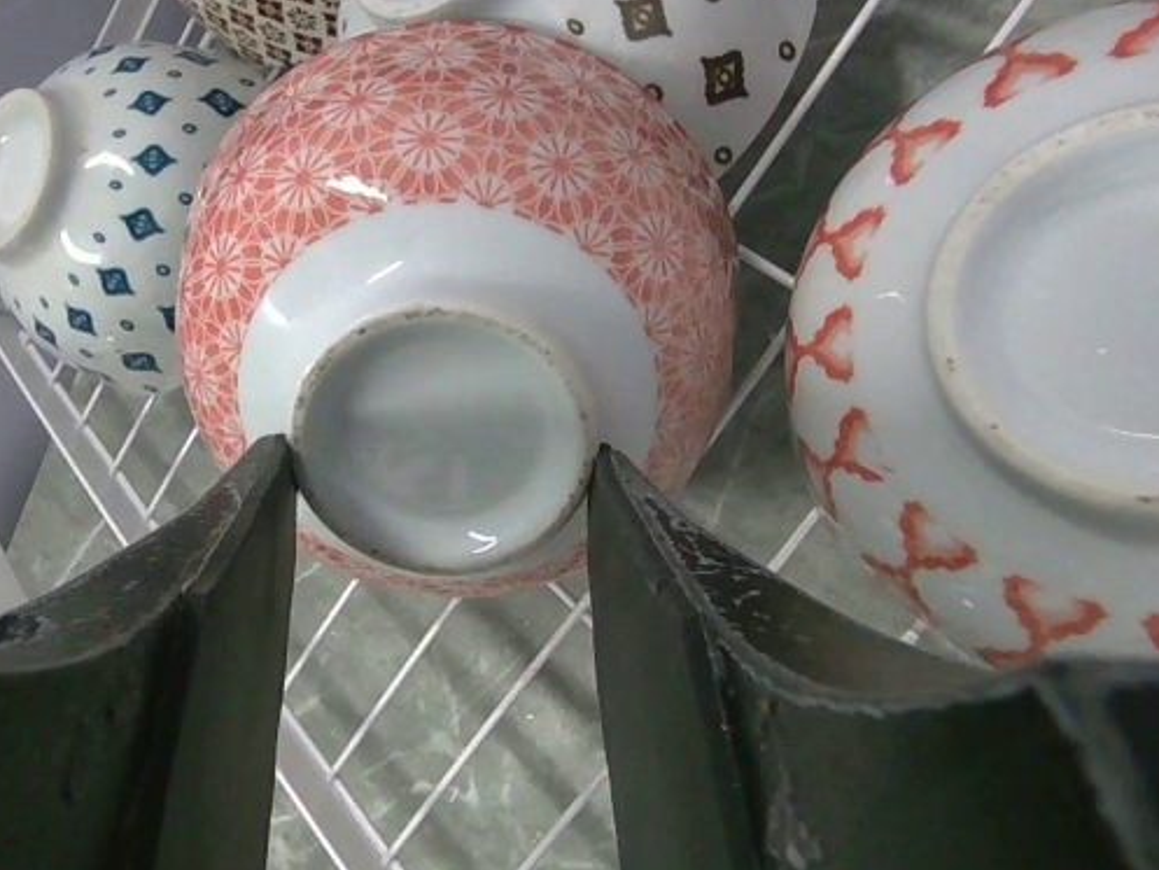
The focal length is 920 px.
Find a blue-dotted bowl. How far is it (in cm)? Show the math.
Pixel: (85, 162)
Edge pixels: (50, 351), (136, 43)
Size in the image = √((136 - 50)² + (351 - 43)²) = 320 px
True size ≈ 9.6 cm
Distance = focal length × true size / size in the image = 920 × 9.6 / 320 = 27.6 cm
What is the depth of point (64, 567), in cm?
39.5
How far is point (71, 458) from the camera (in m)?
0.30
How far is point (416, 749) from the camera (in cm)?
27.5
